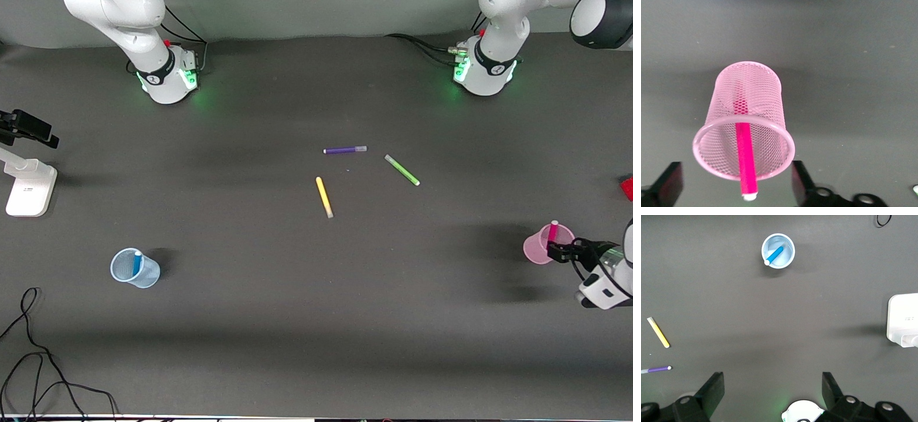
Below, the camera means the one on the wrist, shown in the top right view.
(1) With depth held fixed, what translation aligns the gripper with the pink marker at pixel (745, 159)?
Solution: 0.5 centimetres to the right, 0.2 centimetres up.
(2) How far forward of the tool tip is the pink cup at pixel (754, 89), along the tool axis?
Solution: Roughly 3.6 centimetres.
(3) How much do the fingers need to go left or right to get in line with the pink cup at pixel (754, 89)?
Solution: 1.4 centimetres to the right.
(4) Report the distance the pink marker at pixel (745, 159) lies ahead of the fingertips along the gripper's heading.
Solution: Roughly 3.0 centimetres.
